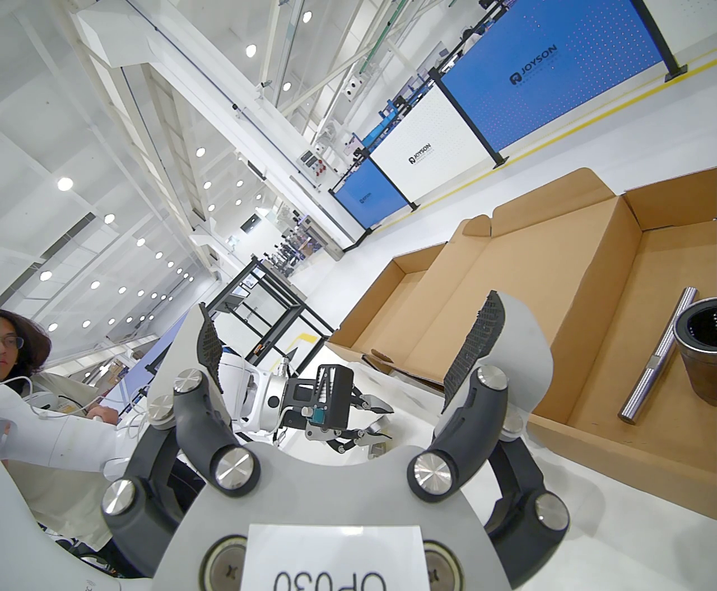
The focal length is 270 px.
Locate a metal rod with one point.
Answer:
(658, 364)

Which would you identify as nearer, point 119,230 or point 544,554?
point 544,554

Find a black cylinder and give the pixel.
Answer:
(696, 346)

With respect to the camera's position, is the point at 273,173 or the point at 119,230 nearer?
the point at 273,173

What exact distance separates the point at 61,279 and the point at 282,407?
567.0cm

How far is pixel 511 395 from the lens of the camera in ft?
0.264

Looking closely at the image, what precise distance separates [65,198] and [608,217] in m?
5.242

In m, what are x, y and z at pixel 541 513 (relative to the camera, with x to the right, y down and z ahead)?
(0.050, 0.053, 0.065)

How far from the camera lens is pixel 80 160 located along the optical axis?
128.41 inches

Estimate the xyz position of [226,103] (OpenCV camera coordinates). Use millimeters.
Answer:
(-1535, -2552, 3328)

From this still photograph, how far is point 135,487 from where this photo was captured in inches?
2.62

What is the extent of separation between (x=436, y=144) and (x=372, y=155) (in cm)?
93.2

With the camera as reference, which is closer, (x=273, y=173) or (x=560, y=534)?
(x=560, y=534)

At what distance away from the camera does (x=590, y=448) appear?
0.621 ft

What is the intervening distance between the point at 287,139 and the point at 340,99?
2087mm

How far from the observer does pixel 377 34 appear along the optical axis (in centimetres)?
399.0

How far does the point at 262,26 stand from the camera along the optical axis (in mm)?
3743

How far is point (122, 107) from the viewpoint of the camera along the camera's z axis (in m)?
3.036

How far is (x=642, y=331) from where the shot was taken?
263 millimetres
